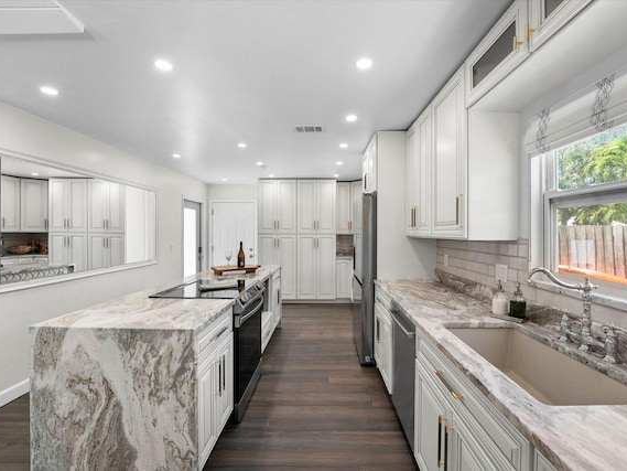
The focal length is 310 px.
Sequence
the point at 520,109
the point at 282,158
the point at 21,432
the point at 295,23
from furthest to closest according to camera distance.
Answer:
the point at 282,158 > the point at 21,432 > the point at 520,109 > the point at 295,23

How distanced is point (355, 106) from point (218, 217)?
4.80 metres

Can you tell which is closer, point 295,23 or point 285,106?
point 295,23

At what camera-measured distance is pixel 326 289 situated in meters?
6.05

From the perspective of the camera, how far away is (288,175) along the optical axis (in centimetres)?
580

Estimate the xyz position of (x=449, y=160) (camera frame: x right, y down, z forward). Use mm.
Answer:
(941, -520, 2107)

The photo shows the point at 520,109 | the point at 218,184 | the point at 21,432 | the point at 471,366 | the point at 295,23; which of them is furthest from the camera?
the point at 218,184

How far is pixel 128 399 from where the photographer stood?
1.60 metres

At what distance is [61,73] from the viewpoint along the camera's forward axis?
2114 mm

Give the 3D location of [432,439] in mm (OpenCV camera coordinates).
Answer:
(577, 986, 1472)

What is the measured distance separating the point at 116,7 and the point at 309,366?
3.11 m

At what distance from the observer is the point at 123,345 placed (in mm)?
1603

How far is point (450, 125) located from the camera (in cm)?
209

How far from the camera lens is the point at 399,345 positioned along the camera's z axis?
2.11 m

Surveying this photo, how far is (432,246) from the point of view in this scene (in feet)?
10.4

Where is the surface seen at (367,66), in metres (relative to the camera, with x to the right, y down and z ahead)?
(0.34, -1.07, 1.94)

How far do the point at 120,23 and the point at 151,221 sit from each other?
11.6 feet

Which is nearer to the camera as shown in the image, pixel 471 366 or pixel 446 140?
pixel 471 366

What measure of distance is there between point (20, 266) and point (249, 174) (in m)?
3.48

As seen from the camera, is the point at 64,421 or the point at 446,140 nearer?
the point at 64,421

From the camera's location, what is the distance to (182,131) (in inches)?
130

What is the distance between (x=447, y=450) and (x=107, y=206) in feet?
13.5

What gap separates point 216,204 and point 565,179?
20.2 feet
